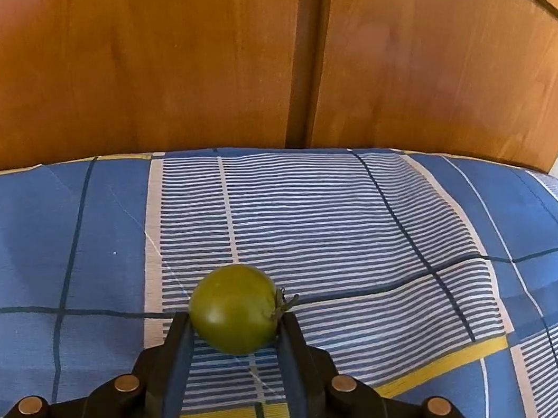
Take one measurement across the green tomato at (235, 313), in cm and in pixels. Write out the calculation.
Physical size ≈ 3.2 cm
Edges: (212, 346), (264, 272)
Apparent size = sqrt((264 - 212)^2 + (346 - 272)^2) = 90 px
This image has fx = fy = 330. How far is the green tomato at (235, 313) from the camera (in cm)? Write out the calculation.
Distance from the camera = focal length * physical size / apparent size = 330 * 3.2 / 90 = 11.7 cm
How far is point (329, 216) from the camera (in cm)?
16.7
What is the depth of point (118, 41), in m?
0.163
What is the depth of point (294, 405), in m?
0.082
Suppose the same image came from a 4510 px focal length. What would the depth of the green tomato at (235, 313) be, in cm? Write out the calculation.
Distance from the camera = focal length * physical size / apparent size = 4510 * 3.2 / 90 = 160.4 cm
